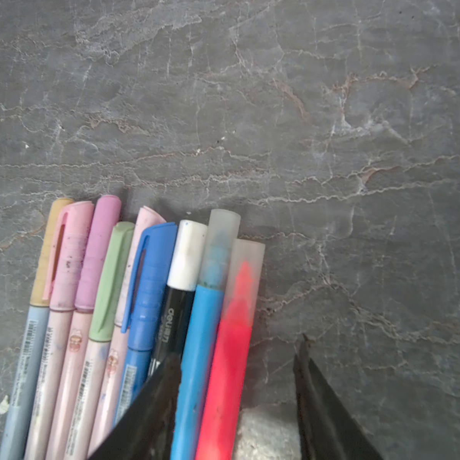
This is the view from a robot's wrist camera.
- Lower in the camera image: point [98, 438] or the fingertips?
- point [98, 438]
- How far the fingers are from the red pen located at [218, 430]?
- 3.8 cm
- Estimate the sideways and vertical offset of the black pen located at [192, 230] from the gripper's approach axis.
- left: 2.0 cm and up: 2.8 cm
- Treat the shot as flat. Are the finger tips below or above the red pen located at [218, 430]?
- above
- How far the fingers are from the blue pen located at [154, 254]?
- 6.3 cm
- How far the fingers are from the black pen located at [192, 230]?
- 6.1 cm
